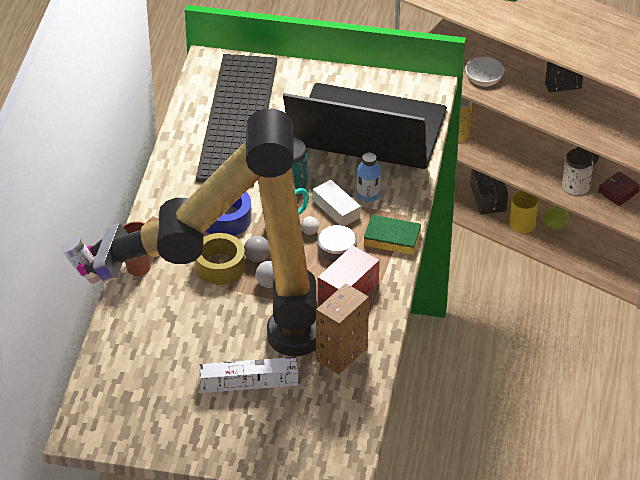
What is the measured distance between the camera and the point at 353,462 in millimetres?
3808

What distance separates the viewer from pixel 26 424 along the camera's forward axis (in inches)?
161.02

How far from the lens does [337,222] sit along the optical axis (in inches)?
168.19

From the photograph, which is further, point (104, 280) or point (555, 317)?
point (555, 317)

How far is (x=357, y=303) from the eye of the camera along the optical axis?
3.90 m

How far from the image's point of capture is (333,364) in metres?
3.96

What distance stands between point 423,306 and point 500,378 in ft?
0.97

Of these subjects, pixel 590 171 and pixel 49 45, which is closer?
pixel 49 45

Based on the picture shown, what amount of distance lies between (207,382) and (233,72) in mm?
969

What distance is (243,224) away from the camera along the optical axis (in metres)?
4.24

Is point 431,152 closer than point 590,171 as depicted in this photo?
Yes

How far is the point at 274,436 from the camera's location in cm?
385.3

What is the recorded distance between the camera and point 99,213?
4.47 meters

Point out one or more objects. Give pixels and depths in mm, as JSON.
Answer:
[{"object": "bottle", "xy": [368, 178], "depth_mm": 4270}, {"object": "box", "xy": [350, 273], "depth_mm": 4071}]

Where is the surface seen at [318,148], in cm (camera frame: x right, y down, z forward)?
(-0.3, -20.7, 443.3)

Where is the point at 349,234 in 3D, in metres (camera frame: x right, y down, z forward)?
(0.063, -0.012, 4.199)

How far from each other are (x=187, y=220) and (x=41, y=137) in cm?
39.8

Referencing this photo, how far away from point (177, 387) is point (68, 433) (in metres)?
0.24
